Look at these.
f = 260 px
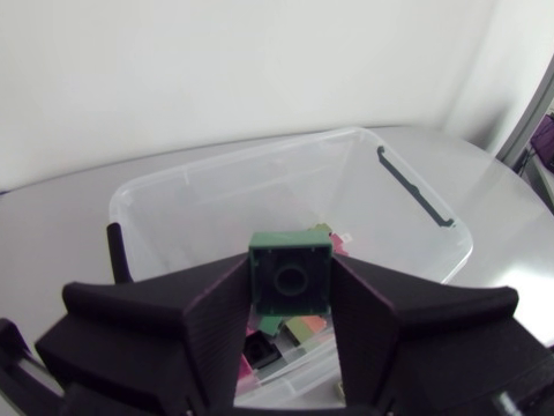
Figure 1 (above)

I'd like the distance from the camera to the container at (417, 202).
Looking through the camera, the container at (417, 202) is about 25.2 centimetres away.

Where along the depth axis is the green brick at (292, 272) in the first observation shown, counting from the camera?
From the lens, the green brick at (292, 272) in the first observation shown is about 9.7 centimetres away.

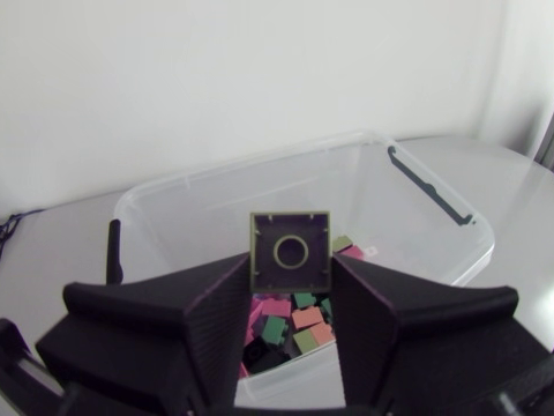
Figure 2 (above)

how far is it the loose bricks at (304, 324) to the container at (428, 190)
The loose bricks at (304, 324) and the container at (428, 190) sit about 19.0 centimetres from each other.

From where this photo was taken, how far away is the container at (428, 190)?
Seen from the camera, the container at (428, 190) lies at a depth of 22.4 centimetres.

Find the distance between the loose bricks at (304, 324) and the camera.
The distance from the camera to the loose bricks at (304, 324) comes out to 26.4 centimetres.

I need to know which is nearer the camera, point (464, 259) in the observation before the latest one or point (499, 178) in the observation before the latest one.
Of point (464, 259) in the observation before the latest one and point (499, 178) in the observation before the latest one, the camera is closer to point (464, 259) in the observation before the latest one.

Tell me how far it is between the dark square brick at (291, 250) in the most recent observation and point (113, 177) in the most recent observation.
Between the dark square brick at (291, 250) in the most recent observation and point (113, 177) in the most recent observation, the distance is 52.6 centimetres.

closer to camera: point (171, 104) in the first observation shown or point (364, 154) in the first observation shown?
Of the two, point (171, 104) in the first observation shown and point (364, 154) in the first observation shown, the one nearest the camera is point (364, 154) in the first observation shown.

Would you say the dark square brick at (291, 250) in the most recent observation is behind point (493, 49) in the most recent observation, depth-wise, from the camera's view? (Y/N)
N

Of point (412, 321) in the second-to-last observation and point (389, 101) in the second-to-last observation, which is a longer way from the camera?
Between point (412, 321) in the second-to-last observation and point (389, 101) in the second-to-last observation, the greater distance from the camera belongs to point (389, 101) in the second-to-last observation.

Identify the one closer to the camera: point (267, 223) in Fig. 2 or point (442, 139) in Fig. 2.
Comparing point (267, 223) in Fig. 2 and point (442, 139) in Fig. 2, the smaller distance from the camera belongs to point (267, 223) in Fig. 2.

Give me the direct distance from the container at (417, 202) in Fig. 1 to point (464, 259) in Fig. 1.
The direct distance between the container at (417, 202) in Fig. 1 and point (464, 259) in Fig. 1 works out to 8.7 centimetres.

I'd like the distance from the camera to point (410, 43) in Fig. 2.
Relative to the camera, point (410, 43) in Fig. 2 sits at a depth of 42.7 centimetres.

